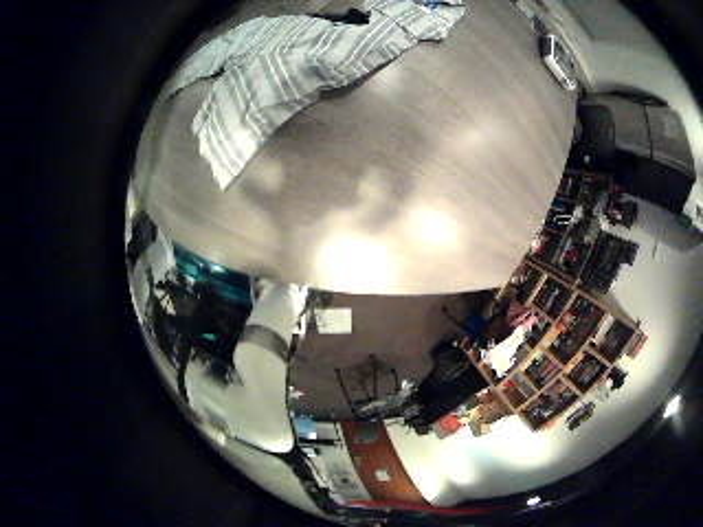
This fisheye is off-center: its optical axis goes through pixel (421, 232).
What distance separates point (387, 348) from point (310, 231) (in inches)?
66.80

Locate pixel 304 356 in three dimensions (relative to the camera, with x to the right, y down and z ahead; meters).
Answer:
(-1.111, 1.180, 1.092)

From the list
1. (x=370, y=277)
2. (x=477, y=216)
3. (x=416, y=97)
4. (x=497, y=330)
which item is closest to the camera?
(x=416, y=97)

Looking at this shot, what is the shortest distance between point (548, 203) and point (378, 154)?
0.491 metres

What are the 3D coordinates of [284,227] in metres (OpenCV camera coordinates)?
(-0.192, -0.007, 0.188)

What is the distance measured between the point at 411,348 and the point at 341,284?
176.9 centimetres

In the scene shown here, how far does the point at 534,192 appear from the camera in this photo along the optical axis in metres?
0.374

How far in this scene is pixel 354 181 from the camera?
21.1cm

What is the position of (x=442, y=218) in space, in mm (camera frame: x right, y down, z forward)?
(37, -24, 287)

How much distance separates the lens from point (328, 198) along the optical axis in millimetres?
204

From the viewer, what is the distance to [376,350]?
1.383 metres

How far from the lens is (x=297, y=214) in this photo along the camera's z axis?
7.55 inches

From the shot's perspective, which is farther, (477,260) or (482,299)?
(482,299)

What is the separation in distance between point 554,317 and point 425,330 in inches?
58.60

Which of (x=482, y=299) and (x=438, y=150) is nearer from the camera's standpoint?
(x=438, y=150)

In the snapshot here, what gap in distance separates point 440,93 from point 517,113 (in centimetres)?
19.4

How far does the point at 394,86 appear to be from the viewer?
183mm

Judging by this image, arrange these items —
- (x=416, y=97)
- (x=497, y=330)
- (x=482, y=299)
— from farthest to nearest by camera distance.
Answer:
(x=482, y=299) > (x=497, y=330) > (x=416, y=97)

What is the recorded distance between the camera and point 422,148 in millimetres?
231

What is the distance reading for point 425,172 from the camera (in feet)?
0.807

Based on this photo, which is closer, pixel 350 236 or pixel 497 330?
pixel 350 236

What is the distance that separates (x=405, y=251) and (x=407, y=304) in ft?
3.960

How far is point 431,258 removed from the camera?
0.306 metres
